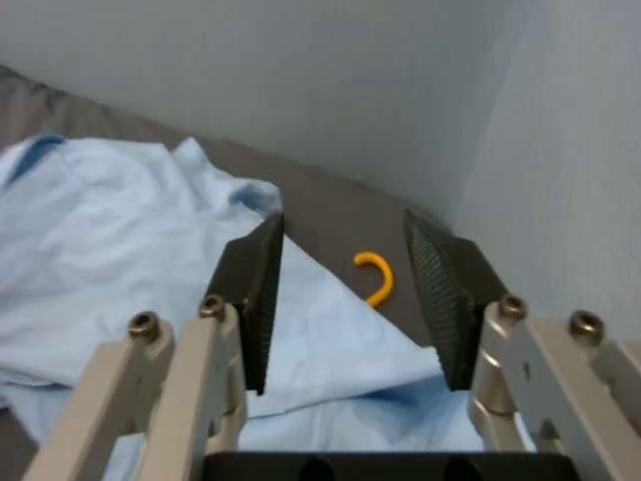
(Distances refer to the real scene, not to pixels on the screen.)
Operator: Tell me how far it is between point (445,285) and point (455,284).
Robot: 0.5cm
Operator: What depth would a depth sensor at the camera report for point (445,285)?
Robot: 10.2cm
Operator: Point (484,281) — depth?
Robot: 9.6cm
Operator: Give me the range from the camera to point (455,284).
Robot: 9.7cm
